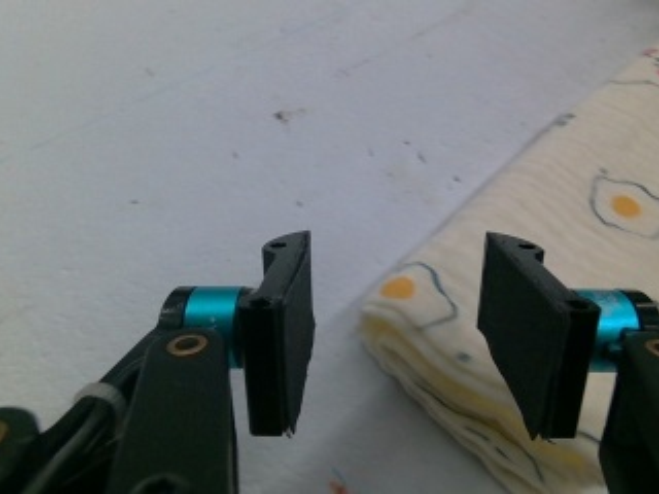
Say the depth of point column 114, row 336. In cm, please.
12.9
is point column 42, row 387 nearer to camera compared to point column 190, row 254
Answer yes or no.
Yes.
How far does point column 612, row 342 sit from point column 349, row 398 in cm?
7.5
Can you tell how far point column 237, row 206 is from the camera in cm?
15.7
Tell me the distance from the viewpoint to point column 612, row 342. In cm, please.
7.1
